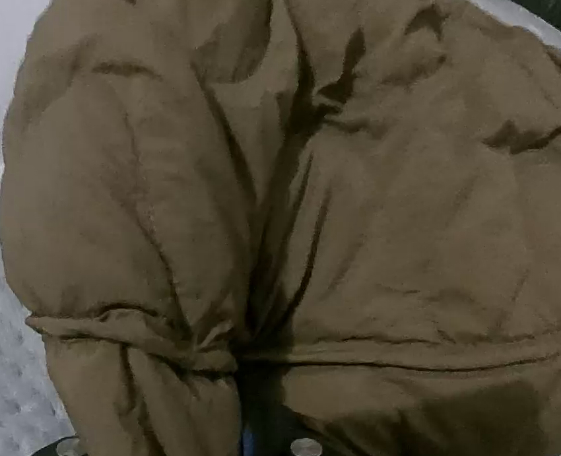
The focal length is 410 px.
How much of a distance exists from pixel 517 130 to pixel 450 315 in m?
0.100

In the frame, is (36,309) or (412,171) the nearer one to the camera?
(36,309)

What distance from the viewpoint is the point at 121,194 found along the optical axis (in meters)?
0.093

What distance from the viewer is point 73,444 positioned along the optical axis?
7.1 cm

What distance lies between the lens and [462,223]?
0.137 meters

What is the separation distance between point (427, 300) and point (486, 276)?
0.026 m

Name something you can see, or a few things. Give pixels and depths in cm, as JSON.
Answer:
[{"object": "brown padded jacket", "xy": [318, 196], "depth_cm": 12.8}]

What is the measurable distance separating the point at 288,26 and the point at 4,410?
8.14 inches

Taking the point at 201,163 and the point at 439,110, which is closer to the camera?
the point at 201,163

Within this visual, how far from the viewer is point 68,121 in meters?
0.098

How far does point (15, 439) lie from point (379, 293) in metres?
0.168

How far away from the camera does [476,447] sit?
0.356ft

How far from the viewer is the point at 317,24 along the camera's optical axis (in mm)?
149

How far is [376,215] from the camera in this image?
0.434ft

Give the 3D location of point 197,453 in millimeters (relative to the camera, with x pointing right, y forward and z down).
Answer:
(-16, 75, 47)

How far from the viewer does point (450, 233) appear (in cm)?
13.4

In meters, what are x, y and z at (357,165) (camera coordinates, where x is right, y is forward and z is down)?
(0.027, 0.138, -0.021)

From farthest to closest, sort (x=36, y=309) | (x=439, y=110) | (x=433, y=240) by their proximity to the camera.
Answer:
1. (x=439, y=110)
2. (x=433, y=240)
3. (x=36, y=309)
